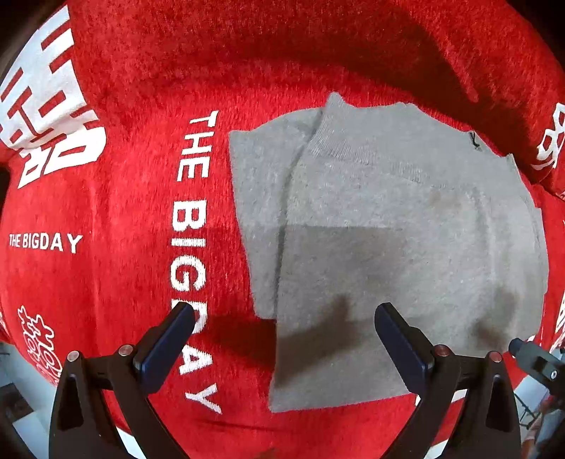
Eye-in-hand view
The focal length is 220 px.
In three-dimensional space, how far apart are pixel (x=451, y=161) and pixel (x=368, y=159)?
13.5 centimetres
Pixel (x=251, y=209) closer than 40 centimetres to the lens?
Yep
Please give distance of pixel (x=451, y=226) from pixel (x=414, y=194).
5.4 centimetres
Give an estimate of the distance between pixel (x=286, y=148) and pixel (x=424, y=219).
15.1 centimetres
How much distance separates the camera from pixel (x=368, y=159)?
19.4 centimetres
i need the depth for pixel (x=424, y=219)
18.1 centimetres
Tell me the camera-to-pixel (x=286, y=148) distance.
19.3 centimetres
